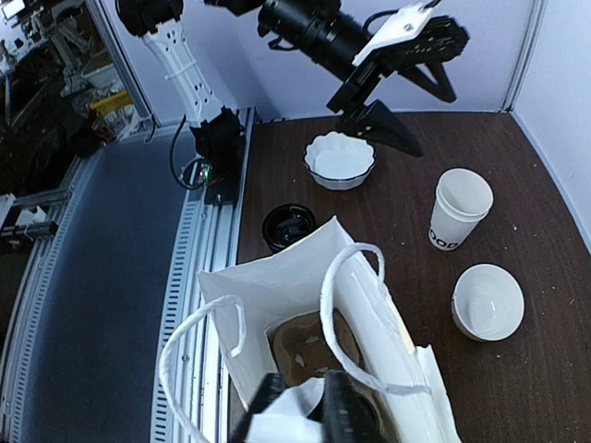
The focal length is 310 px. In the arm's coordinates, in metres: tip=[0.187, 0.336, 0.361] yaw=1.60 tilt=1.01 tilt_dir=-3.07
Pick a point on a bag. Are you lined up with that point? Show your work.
Bag: pixel (278, 288)
Going straight down, the gripper lands at: (323, 402)
Offset right in the picture ≈ -0.036 m
Offset up in the picture ≈ 0.103 m
Picture right, in the arm's axes = (cos(yaw), sin(yaw)) = (cos(1.60), sin(1.60)) = (-0.029, 1.000)
Picture up, in the arm's axes = (-sin(yaw), cos(yaw)) = (-1.000, -0.029)
Move = offset right · picture right + offset up · picture up = -0.036 · (-0.029, 1.000) + 0.103 · (-1.000, -0.029) = (-0.102, -0.039) m
Target = tip + move = (0.187, 0.336) + (-0.102, -0.039) = (0.085, 0.297) m
Distance to move = √((-0.102)² + (-0.039)²) = 0.109 m
Lined up (within 0.02 m)? 0.109 ≥ 0.02, so no
